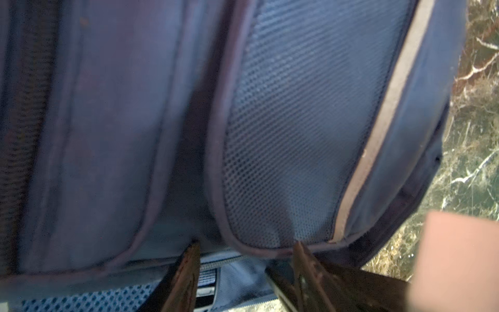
Estimate the straight-line distance from the gripper tips to the zipper track at (40, 54).
approximately 10.5 cm
what sideways move puts the gripper in line with the bag at (291, 126)?
2.1 cm to the right
Along the line the hand is pointing, how far ahead of the fingertips does the bag at (291, 126) lie?
approximately 1.1 cm
